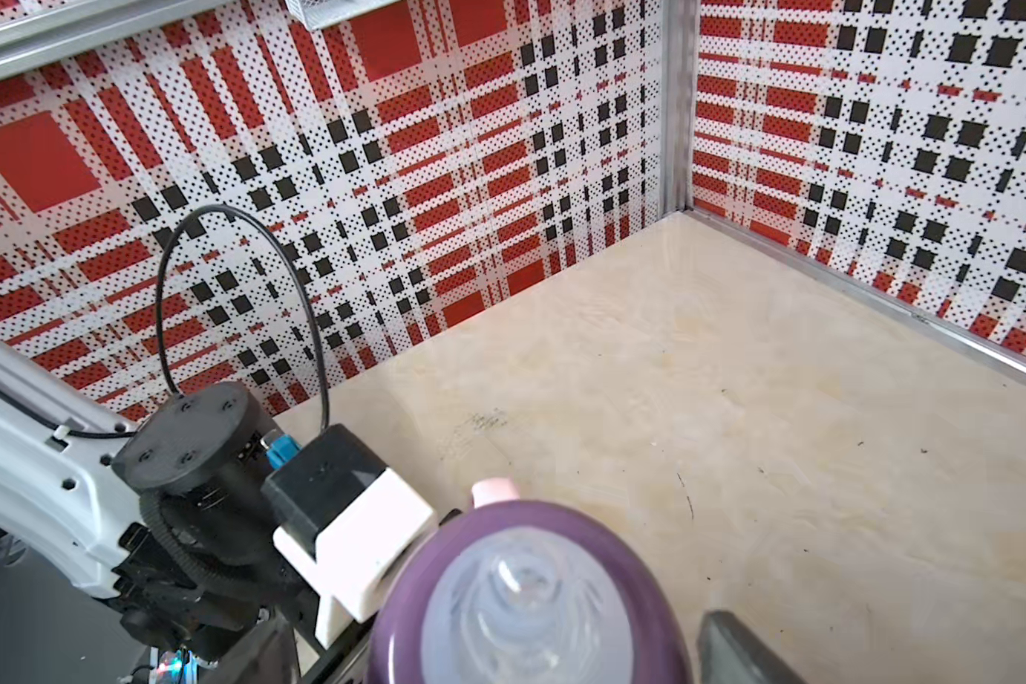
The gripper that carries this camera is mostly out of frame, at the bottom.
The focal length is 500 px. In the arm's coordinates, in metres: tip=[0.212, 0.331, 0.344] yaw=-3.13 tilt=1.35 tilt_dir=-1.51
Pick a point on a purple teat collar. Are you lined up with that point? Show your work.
Purple teat collar: at (667, 671)
Where the gripper would land, going straight down: (492, 661)
Gap right in the image ≈ 0.032 m
Gap up in the image ≈ -0.001 m
Image right, in the arm's axes = (cos(yaw), sin(yaw)) = (cos(-3.13), sin(-3.13)) = (-1.000, -0.012)
Image up, in the arm's axes = (-sin(yaw), cos(yaw)) = (0.012, -1.000)
Move = gap right × image right + gap up × image up = 0.032 × (-1.000, -0.012) + (-0.001) × (0.012, -1.000) = (-0.032, 0.001) m
Goal = tip + move = (0.212, 0.331) + (-0.032, 0.001) = (0.180, 0.332) m
Length of the move = √((-0.032)² + 0.001²) = 0.032 m
Lined up (within 0.02 m)? 0.032 ≥ 0.02, so no
